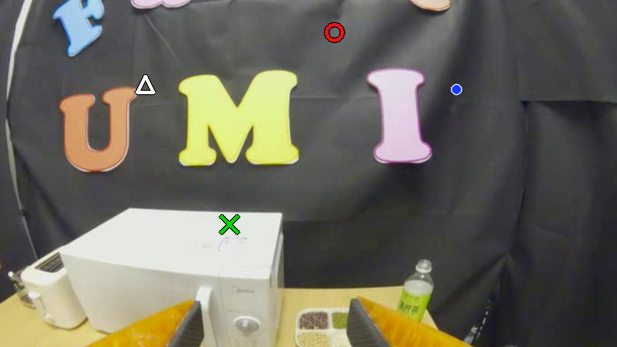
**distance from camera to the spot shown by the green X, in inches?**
24.2 in

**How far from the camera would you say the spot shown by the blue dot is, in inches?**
31.4 in

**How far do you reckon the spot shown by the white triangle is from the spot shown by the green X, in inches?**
22.8 in

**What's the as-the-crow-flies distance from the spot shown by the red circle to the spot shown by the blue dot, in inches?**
16.4 in

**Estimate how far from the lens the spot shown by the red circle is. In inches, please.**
31.4 in

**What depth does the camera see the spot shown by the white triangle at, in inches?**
30.6 in

